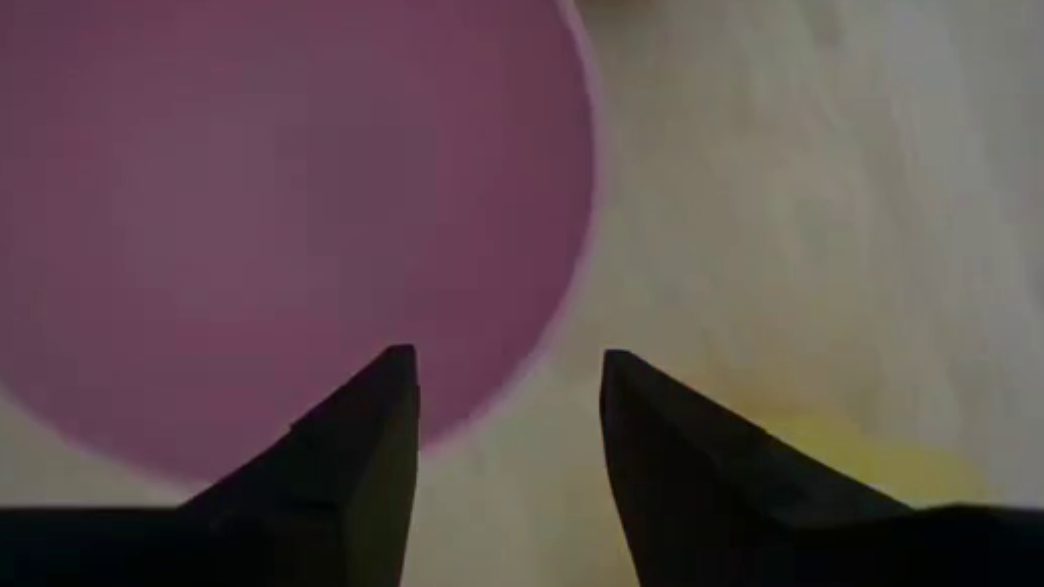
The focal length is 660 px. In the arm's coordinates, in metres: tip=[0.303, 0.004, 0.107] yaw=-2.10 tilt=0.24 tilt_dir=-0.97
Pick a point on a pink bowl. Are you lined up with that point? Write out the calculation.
Pink bowl: pixel (226, 163)
Going straight down, the gripper lands at: (440, 281)
Error right in the picture ≈ -0.065 m
Error up in the picture ≈ 0.036 m
Picture right, in the arm's axes = (cos(yaw), sin(yaw)) = (cos(-2.10), sin(-2.10)) = (-0.505, -0.863)
Picture up, in the arm's axes = (-sin(yaw), cos(yaw)) = (0.863, -0.505)
Move = error right * picture right + error up * picture up = -0.065 * (-0.505, -0.863) + 0.036 * (0.863, -0.505) = (0.064, 0.038) m
Goal = tip + move = (0.303, 0.004) + (0.064, 0.038) = (0.367, 0.042) m
Length of the move = sqrt(0.064^2 + 0.038^2) = 0.074 m
Lined up (within 0.02 m)? 0.074 >= 0.02, so no
